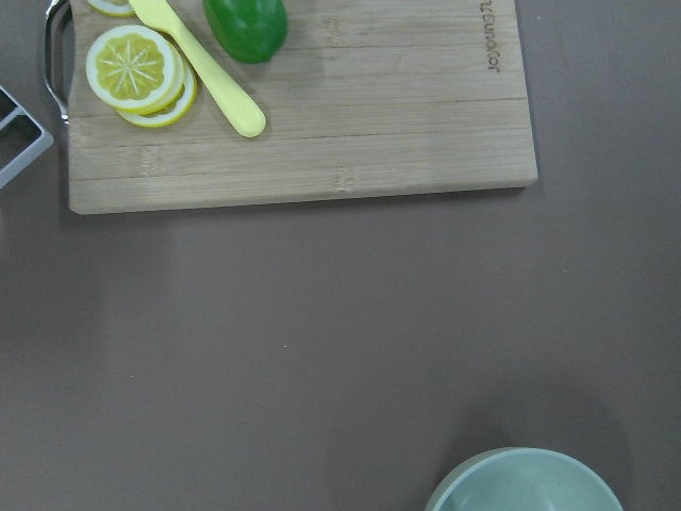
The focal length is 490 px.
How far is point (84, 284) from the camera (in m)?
0.341
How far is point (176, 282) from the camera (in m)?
0.347
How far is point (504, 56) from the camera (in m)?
0.380
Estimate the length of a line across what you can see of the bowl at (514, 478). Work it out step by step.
Physical size: about 9.9 cm
Edge pixels: (444, 479), (601, 479)
Size in the image = 601 - 444 = 157 px
